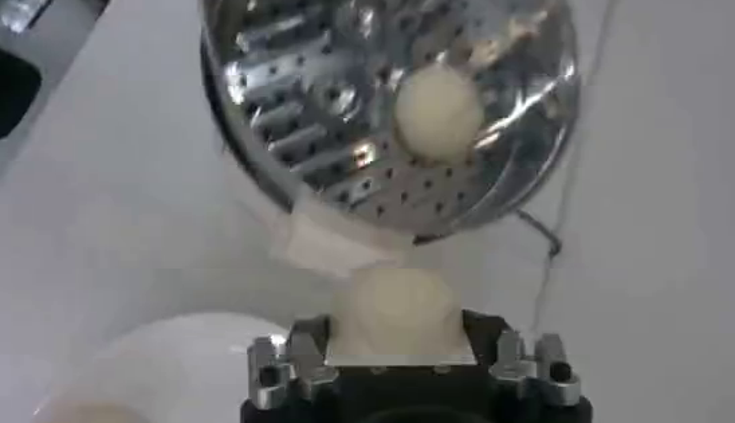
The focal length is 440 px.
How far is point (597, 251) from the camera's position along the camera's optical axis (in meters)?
0.591

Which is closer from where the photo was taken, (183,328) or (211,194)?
(183,328)

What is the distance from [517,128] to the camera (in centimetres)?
37.1

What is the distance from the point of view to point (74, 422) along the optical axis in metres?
0.378

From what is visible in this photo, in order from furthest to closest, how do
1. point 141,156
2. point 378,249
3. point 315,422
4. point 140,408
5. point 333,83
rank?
1. point 141,156
2. point 140,408
3. point 333,83
4. point 378,249
5. point 315,422

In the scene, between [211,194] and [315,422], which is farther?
[211,194]

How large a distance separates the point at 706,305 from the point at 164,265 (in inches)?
29.08

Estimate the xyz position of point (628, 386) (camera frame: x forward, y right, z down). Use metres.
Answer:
(0.566, 0.349, 0.233)

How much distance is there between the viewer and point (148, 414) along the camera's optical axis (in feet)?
1.326

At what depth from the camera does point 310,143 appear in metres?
0.347

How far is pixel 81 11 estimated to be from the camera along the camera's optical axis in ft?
3.042

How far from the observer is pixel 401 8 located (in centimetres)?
39.4

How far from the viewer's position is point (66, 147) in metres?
0.430

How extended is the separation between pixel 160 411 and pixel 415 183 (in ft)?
1.043

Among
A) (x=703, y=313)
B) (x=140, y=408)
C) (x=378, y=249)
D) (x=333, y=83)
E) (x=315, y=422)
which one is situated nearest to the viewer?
(x=315, y=422)

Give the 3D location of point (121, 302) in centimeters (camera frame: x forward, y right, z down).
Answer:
(41.9, -23.5, 8.7)

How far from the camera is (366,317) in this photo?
0.635 feet

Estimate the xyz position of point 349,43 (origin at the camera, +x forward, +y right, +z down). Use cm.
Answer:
(37.2, -1.5, -14.1)

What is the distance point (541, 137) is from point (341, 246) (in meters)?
0.181

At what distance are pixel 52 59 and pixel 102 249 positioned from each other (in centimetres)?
67.8

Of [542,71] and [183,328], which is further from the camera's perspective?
[183,328]

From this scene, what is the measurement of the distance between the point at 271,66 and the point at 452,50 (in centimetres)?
16.7

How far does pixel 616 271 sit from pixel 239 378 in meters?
0.506
